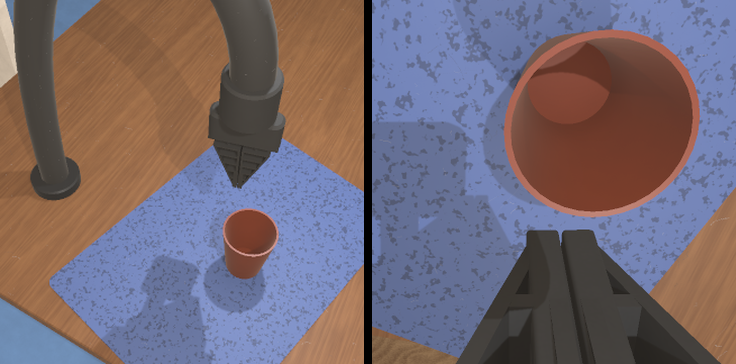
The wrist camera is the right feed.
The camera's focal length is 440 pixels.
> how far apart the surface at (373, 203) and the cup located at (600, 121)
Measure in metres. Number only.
0.171
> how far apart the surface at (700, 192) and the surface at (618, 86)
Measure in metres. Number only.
0.110
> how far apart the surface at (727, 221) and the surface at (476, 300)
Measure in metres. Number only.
0.205
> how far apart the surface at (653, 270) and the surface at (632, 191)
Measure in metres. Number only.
0.160
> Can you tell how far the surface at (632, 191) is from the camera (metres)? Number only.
0.219
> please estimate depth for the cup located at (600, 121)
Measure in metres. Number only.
0.281
